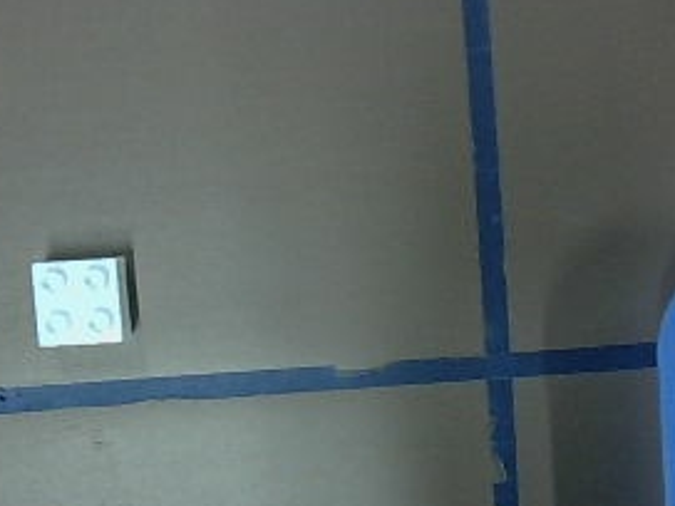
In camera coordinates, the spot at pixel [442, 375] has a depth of 17.8 inches.
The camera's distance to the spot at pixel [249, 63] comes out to 17.6 inches.
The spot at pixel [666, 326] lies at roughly 16.3 inches from the camera.
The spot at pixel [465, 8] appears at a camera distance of 17.5 inches.
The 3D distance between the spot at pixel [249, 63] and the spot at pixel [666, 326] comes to 7.2 inches.
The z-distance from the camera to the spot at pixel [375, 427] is 17.8 inches.
